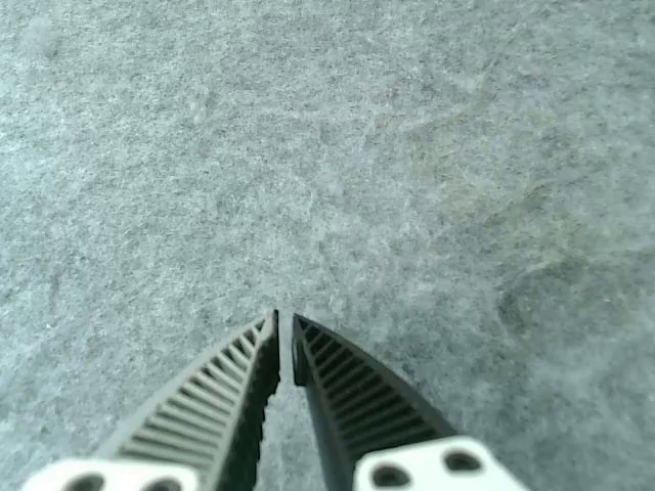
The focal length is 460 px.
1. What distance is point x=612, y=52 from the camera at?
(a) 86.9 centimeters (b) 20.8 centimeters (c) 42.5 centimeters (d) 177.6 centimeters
b
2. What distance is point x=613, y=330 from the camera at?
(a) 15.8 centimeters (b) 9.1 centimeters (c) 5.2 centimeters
a
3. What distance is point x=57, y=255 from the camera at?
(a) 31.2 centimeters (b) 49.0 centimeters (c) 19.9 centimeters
c
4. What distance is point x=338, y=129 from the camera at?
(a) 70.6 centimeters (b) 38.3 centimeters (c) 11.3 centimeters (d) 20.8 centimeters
d
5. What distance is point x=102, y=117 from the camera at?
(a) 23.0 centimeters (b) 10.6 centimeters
a
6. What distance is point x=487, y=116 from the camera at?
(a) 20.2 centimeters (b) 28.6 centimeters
a
